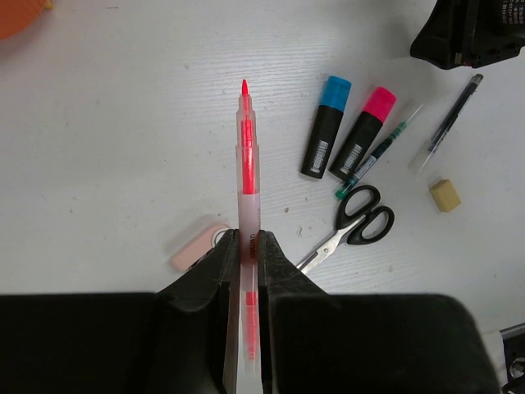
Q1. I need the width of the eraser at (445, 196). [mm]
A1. 26mm

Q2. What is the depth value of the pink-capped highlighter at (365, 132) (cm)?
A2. 34cm

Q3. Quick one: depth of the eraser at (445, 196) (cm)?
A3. 37cm

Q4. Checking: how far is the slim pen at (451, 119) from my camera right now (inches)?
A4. 14in

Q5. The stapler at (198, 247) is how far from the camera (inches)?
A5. 12in

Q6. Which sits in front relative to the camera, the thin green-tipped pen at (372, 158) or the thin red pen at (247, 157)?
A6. the thin red pen

